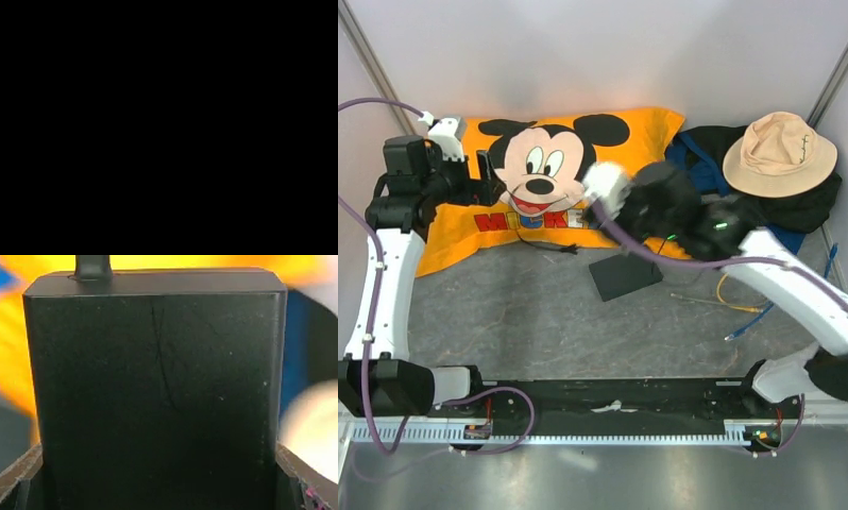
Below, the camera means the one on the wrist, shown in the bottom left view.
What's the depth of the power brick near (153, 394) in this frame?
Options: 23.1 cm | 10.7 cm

10.7 cm

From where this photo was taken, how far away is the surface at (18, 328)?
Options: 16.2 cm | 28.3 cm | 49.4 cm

49.4 cm

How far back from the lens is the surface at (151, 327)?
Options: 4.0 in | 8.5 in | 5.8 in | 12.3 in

4.0 in

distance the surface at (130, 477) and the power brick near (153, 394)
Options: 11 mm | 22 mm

22 mm

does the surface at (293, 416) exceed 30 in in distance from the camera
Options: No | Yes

No

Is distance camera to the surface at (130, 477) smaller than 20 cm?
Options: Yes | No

Yes

